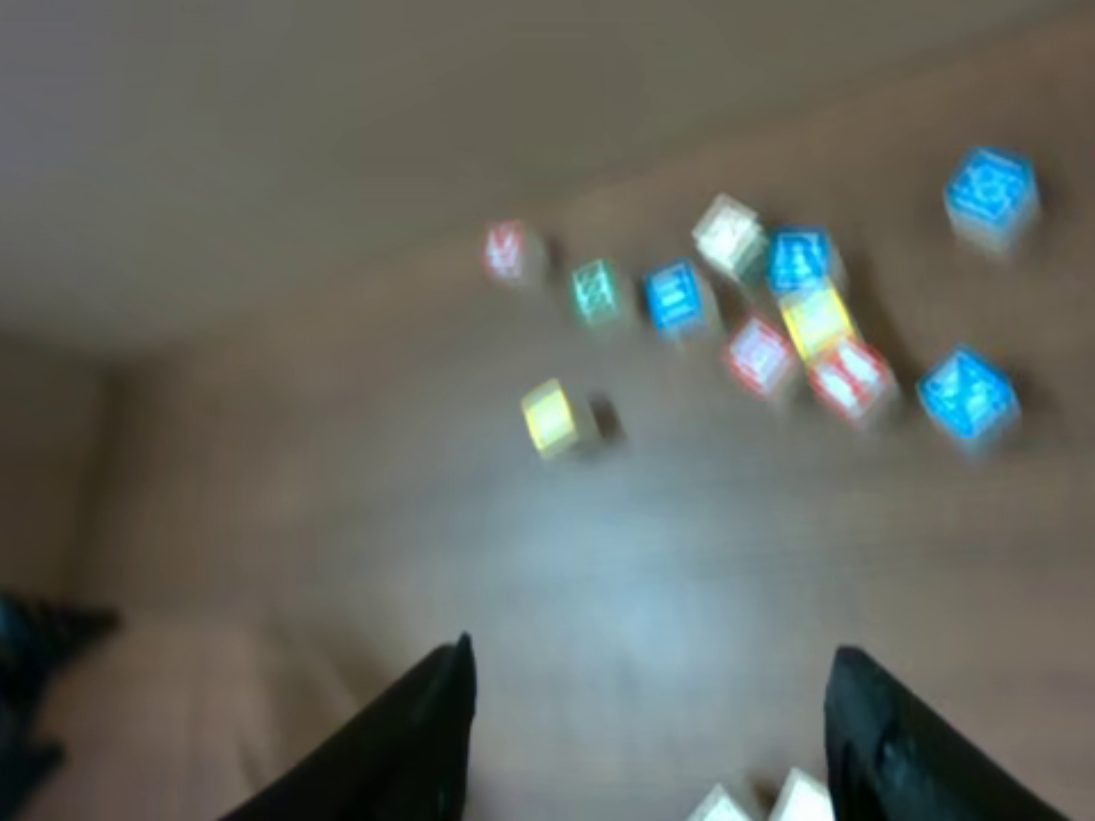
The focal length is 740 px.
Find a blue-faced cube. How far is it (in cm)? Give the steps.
Position in the image: (993, 206)
Edge pixels: (968, 240), (1020, 157)
Size in the image = sqrt((1020 - 968)^2 + (240 - 157)^2) = 98 px
Actual size: about 4.6 cm
Depth = focal length * actual size / size in the image = 740 * 4.6 / 98 = 34.7 cm
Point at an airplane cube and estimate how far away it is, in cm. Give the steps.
Position in the image: (731, 238)
Edge pixels: (716, 267), (753, 212)
Size in the image = sqrt((753 - 716)^2 + (267 - 212)^2) = 66 px
Actual size: about 3.6 cm
Depth = focal length * actual size / size in the image = 740 * 3.6 / 66 = 40.4 cm
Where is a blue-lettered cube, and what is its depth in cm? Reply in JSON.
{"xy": [806, 265], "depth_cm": 38.4}
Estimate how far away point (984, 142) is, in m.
0.383
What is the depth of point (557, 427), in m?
0.438
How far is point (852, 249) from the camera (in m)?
0.405
